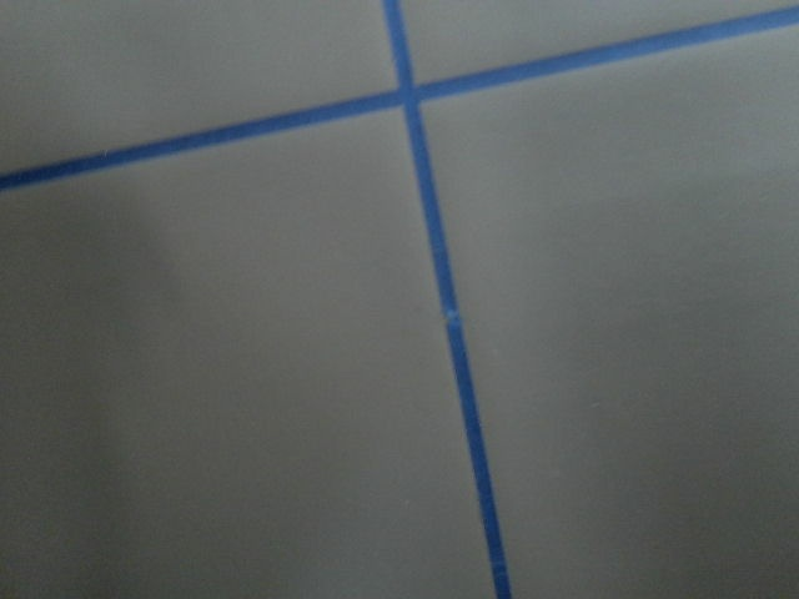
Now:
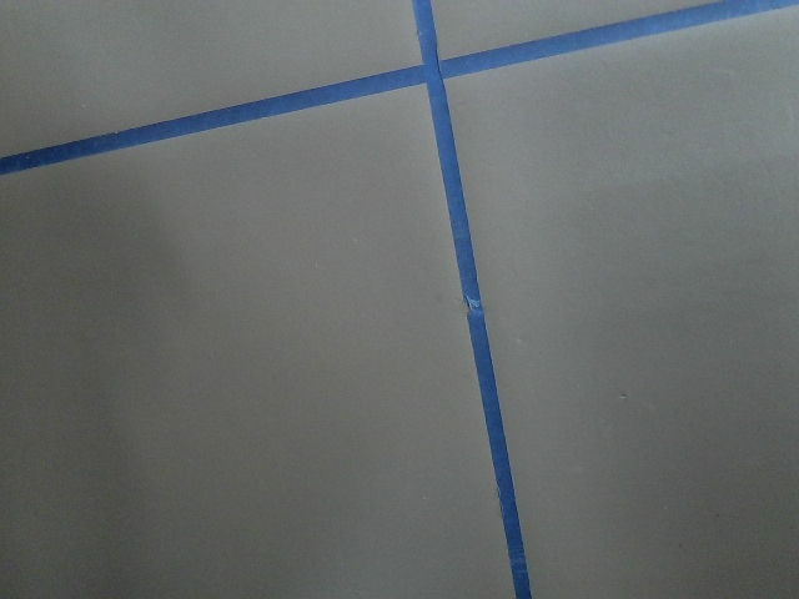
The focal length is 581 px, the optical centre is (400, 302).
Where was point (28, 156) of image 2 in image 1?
[21, 177]
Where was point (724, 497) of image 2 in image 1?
[694, 499]
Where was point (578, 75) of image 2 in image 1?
[548, 98]
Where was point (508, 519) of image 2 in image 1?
[487, 523]
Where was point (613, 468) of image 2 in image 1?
[587, 473]
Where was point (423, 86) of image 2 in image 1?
[400, 109]
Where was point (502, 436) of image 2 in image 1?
[480, 442]
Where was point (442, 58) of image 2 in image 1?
[417, 83]
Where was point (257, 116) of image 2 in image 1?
[242, 138]
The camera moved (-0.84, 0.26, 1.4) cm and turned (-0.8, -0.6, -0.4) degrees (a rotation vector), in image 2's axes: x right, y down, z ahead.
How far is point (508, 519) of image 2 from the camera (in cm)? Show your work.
Match in image 1: (487, 523)
Lens distortion: small
With the camera's turn undone = (487, 523) rotated by (0.8, 0.6, 0.4) degrees = (491, 515)
Parallax in x = 491 - 508 = -17 px
Pixels from centre = 491 - 400 = 91 px
Depth = (focal length * move right - pixels from centre * move ahead) / parallax = (581 * (-0.84) - 91 * 1.4) / (-17) = (-488.04 - 127.4) / (-17) = -615.44 / (-17) = 36.2 cm
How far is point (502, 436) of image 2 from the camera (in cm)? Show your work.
Match in image 1: (480, 442)
Lens distortion: small
With the camera's turn undone = (480, 442) rotated by (0.8, 0.6, 0.4) degrees = (485, 434)
Parallax in x = 485 - 502 = -17 px
Pixels from centre = 485 - 400 = 85 px
Depth = (focal length * move right - pixels from centre * move ahead) / parallax = (581 * (-0.84) - 85 * 1.4) / (-17) = (-488.04 - 119) / (-17) = -607.04 / (-17) = 35.7 cm
